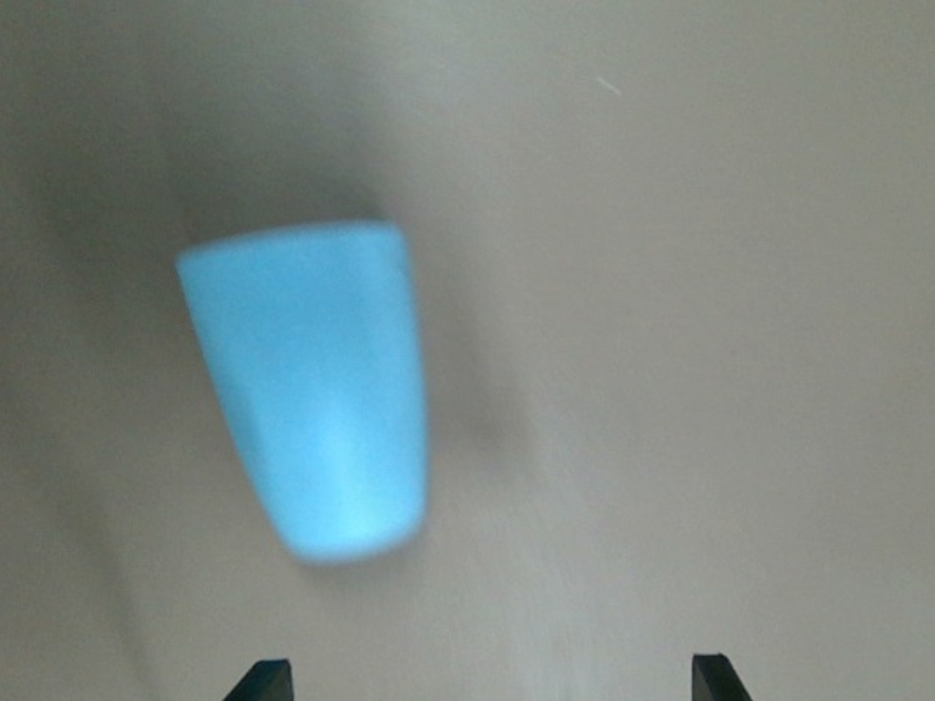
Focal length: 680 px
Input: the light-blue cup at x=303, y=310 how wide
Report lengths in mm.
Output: Somewhere near 65 mm.
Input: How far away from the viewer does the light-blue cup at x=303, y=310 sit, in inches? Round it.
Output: Roughly 8 in from the viewpoint.
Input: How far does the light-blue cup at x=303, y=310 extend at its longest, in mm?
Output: around 108 mm
